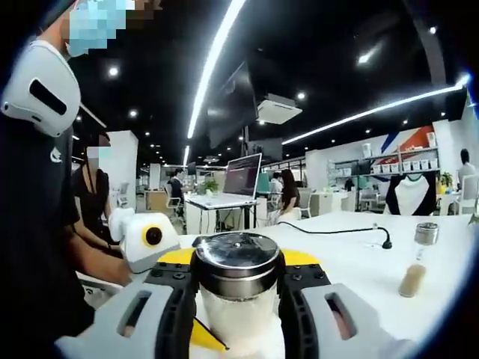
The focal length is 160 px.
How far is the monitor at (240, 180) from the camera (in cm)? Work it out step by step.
Real size ≈ 21.7 cm
Edge pixels: (239, 194), (244, 157)
Size in pixels = √((244 − 239)² + (194 − 157)²) = 37 px
Depth = focal length × real size ÷ size in pixels = 160 × 21.7 ÷ 37 = 93.8 cm
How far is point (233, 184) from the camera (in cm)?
95.5
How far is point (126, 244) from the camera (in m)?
0.127
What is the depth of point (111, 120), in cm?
342.9
